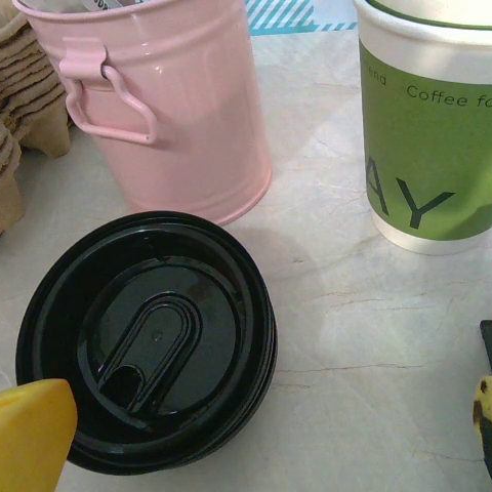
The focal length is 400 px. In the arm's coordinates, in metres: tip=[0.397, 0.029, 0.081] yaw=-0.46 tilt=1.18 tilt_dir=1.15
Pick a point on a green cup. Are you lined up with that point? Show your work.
Green cup: at (466, 107)
Where the gripper would land if lowered vertically: (292, 470)
Error right in the picture: about 0.064 m
Error up in the picture: about 0.080 m
Picture right, in the arm's axes = (cos(yaw), sin(yaw)) = (cos(-0.46), sin(-0.46)) = (0.896, -0.444)
Picture up, in the arm's axes = (-sin(yaw), cos(yaw)) = (0.444, 0.896)
Move = error right * picture right + error up * picture up = 0.064 * (0.896, -0.444) + 0.080 * (0.444, 0.896) = (0.093, 0.043) m
New position = tip + move = (0.397, 0.029) + (0.093, 0.043) = (0.490, 0.072) m
Distance to move = sqrt(0.093^2 + 0.043^2) = 0.102 m
Lined up (within 0.02 m)? 0.102 >= 0.02, so no
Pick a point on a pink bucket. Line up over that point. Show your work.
Pink bucket: at (156, 72)
Where the gripper would land if lowered vertically: (292, 470)
Error right in the picture: about -0.041 m
Error up in the picture: about 0.116 m
Picture right, in the arm's axes = (cos(yaw), sin(yaw)) = (cos(-0.46), sin(-0.46)) = (0.896, -0.444)
Picture up, in the arm's axes = (-sin(yaw), cos(yaw)) = (0.444, 0.896)
Move = error right * picture right + error up * picture up = -0.041 * (0.896, -0.444) + 0.116 * (0.444, 0.896) = (0.015, 0.122) m
New position = tip + move = (0.397, 0.029) + (0.015, 0.122) = (0.412, 0.151) m
Distance to move = sqrt(0.015^2 + 0.122^2) = 0.123 m
Lined up before moving (within 0.02 m)? 0.123 >= 0.02, so no
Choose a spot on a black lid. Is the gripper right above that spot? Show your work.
Black lid: at (152, 317)
Where the gripper would land if lowered vertically: (292, 470)
Error right in the picture: about -0.051 m
Error up in the picture: about 0.048 m
Picture right, in the arm's axes = (cos(yaw), sin(yaw)) = (cos(-0.46), sin(-0.46)) = (0.896, -0.444)
Picture up, in the arm's axes = (-sin(yaw), cos(yaw)) = (0.444, 0.896)
Move = error right * picture right + error up * picture up = -0.051 * (0.896, -0.444) + 0.048 * (0.444, 0.896) = (-0.024, 0.066) m
New position = tip + move = (0.397, 0.029) + (-0.024, 0.066) = (0.373, 0.095) m
Distance to move = sqrt((-0.024)^2 + 0.066^2) = 0.070 m
Lined up (within 0.02 m)? 0.070 >= 0.02, so no
